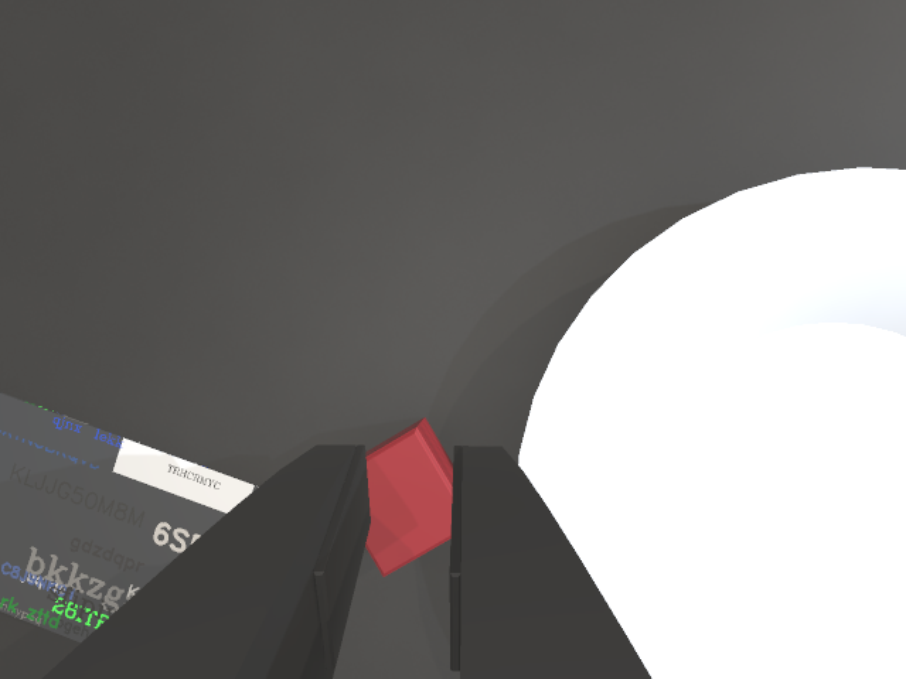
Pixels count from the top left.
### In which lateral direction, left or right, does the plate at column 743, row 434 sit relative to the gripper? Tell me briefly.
I'm going with right.

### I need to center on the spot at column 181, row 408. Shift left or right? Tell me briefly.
Confirmed: left.

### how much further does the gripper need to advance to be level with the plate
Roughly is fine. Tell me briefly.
2 cm along the approach axis.

